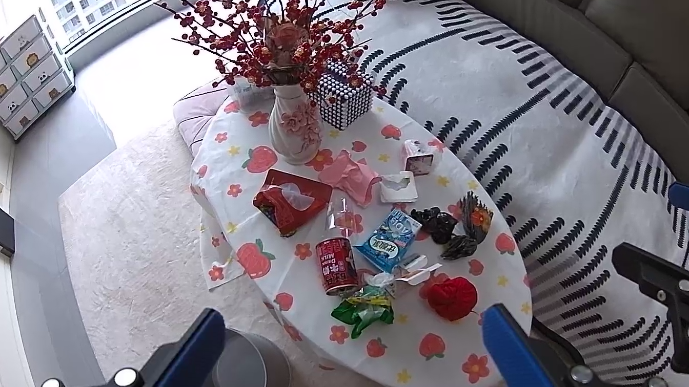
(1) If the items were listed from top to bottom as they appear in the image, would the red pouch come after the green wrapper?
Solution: no
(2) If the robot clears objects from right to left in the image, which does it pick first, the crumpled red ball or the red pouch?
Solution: the crumpled red ball
